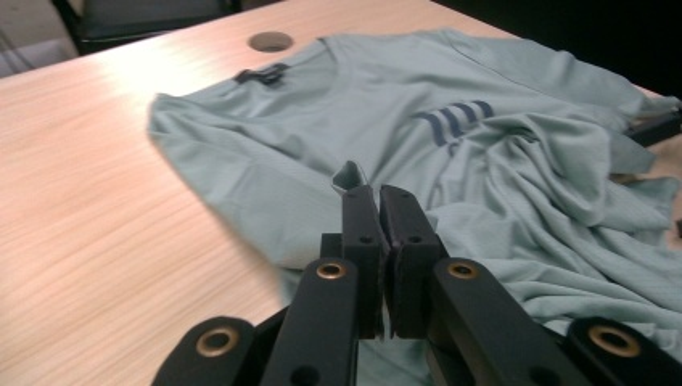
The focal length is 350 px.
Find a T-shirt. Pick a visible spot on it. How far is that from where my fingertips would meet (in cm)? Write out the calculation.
Where the fingertips would meet: pixel (370, 216), depth ≈ 11.4 cm
T-shirt: pixel (483, 161), depth ≈ 26.6 cm
Forward = object depth - fingertip depth = 26.6 - 11.4 = 15.2 cm
Right of the fingertips ≈ 9.9 cm
Down from the fingertips ≈ -3.2 cm
Straight-line distance = √(forward² + right² + down²) = √(15.2² + 9.9² + (-3.2)²) = 18.4 cm
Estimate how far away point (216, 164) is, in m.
0.250
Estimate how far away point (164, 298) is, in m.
0.191
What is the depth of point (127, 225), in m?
0.219
